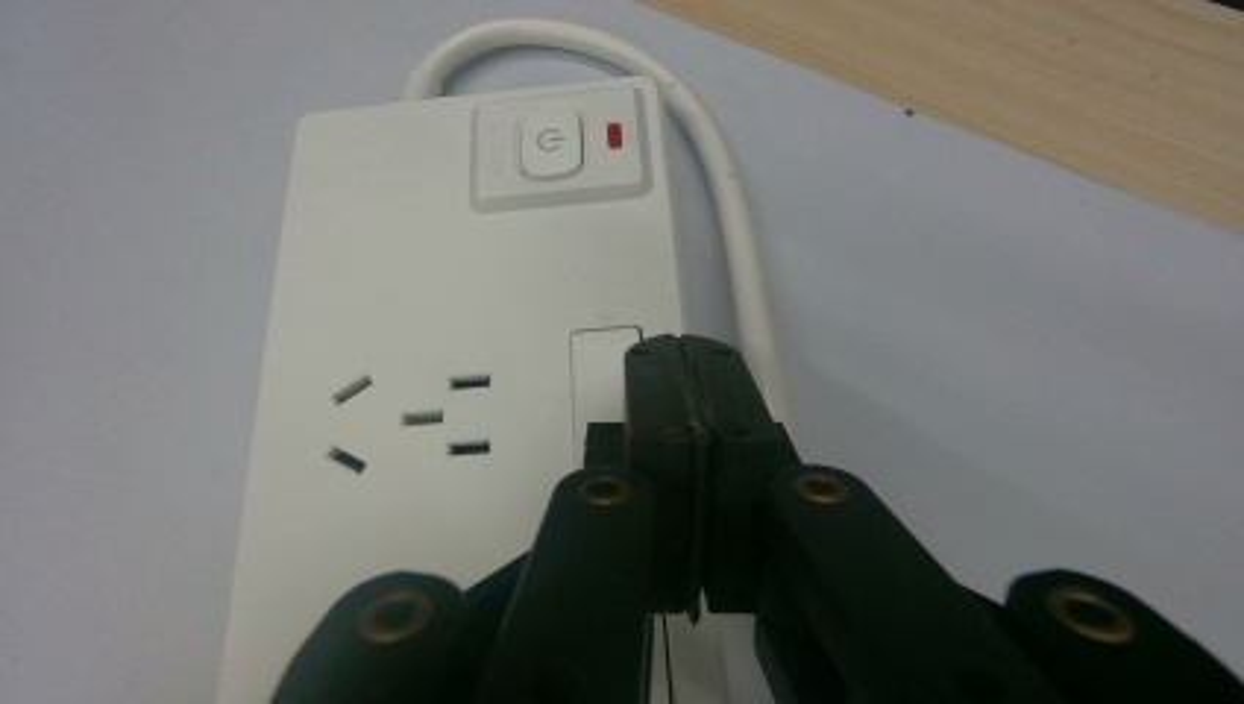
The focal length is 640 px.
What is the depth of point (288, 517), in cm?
11.6
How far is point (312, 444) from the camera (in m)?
0.121
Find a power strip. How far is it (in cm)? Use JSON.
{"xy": [476, 265], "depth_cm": 13.1}
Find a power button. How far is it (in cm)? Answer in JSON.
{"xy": [550, 133], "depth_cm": 13.7}
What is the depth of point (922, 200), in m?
0.156
